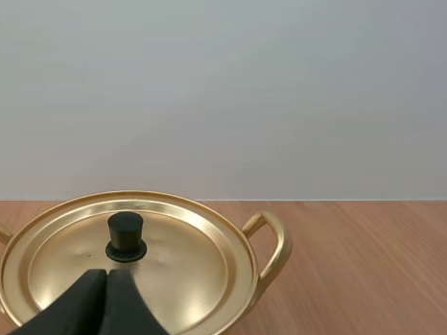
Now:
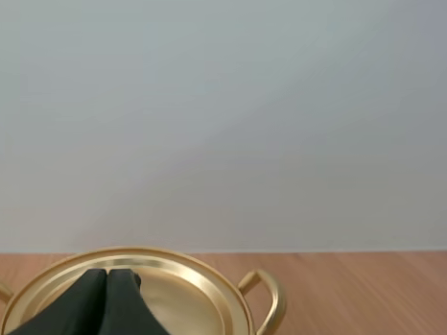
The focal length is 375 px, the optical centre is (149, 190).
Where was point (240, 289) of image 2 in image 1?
[244, 232]
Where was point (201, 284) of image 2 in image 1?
[205, 227]
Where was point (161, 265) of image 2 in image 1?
[164, 208]
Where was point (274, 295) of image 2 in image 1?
[280, 236]
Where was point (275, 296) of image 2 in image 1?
[281, 237]
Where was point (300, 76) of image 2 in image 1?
[315, 11]
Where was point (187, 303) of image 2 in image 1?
[190, 245]
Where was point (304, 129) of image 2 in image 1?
[315, 70]
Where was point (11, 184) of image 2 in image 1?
[8, 128]
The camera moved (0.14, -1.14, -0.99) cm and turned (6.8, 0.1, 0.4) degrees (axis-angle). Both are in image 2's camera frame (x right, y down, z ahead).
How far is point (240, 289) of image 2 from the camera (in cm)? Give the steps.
Match in image 1: (244, 232)
Lens distortion: small
With the camera's turn undone = (244, 232) rotated by (-6.8, -0.1, -0.4) degrees = (246, 277)
Parallax in y = 277 - 289 = -12 px
Pixels from centre = 277 - 190 = 87 px
Depth = (focal length × move down - pixels from centre × move ahead) / parallax = (375 × (-1.14) - 87 × (-0.99)) / (-12) = (-427.5 - (-86.13)) / (-12) = -341.37 / (-12) = 28.4 cm
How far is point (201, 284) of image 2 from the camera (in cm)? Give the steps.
Match in image 1: (205, 227)
Lens distortion: small
With the camera's turn undone = (205, 227) rotated by (-6.8, -0.1, -0.4) degrees = (206, 272)
Parallax in y = 272 - 284 = -12 px
Pixels from centre = 272 - 190 = 82 px
Depth = (focal length × move down - pixels from centre × move ahead) / parallax = (375 × (-1.14) - 82 × (-0.99)) / (-12) = (-427.5 - (-81.18)) / (-12) = -346.32 / (-12) = 28.9 cm
